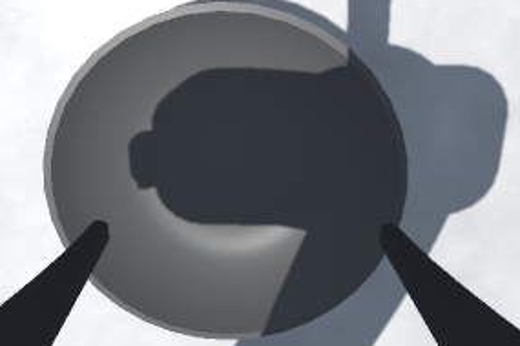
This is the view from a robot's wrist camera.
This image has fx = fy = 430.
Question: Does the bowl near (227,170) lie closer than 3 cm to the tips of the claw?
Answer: no

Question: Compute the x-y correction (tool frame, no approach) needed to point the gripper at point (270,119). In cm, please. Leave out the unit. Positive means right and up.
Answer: [1.2, 3.2]

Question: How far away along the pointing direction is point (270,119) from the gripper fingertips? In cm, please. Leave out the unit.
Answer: 4.0

